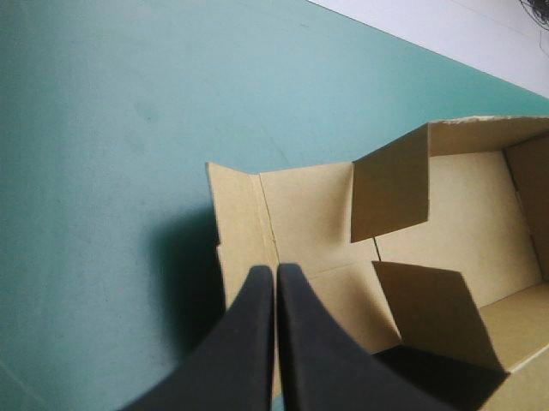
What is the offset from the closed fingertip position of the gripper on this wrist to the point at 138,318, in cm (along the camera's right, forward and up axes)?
(-10.1, 19.9, -6.9)

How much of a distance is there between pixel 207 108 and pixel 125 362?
0.814 feet

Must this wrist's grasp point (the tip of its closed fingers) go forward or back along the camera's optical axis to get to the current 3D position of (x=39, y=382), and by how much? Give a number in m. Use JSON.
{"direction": "forward", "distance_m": 0.153}

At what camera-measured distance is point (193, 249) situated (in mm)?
365

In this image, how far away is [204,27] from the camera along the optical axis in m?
0.49

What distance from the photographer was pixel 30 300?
0.952ft

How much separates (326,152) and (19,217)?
31.6 centimetres

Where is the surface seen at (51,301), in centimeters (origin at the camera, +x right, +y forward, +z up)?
(-15.1, 29.6, -8.1)

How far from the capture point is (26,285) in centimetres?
29.3

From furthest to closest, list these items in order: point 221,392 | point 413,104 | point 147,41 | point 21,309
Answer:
point 413,104 → point 147,41 → point 21,309 → point 221,392

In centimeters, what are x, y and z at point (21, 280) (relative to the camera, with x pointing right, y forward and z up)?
(-17.0, 29.2, -6.6)

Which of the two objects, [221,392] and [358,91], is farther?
[358,91]

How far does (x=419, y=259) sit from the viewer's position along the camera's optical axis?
1.383 ft

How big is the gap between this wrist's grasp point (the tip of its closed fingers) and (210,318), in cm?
24.5

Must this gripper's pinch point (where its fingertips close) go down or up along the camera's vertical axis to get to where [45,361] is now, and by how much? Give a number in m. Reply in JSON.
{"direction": "down", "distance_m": 0.085}

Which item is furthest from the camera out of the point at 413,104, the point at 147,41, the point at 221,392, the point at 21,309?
the point at 413,104

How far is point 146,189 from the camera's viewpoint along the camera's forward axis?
0.37m

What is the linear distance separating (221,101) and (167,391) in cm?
40.7

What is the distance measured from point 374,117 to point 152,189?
330 millimetres

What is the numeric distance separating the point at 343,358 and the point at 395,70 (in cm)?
63.5

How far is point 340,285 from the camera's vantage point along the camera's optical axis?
36.6 centimetres

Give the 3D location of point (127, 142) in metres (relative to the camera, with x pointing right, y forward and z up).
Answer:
(-0.127, 0.377, 0.037)

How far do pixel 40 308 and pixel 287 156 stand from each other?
0.892 feet

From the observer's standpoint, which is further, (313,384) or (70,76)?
(70,76)

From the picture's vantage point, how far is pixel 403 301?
34.9 centimetres

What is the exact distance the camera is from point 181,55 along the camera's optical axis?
45.2 cm

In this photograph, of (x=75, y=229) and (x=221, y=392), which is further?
(x=75, y=229)
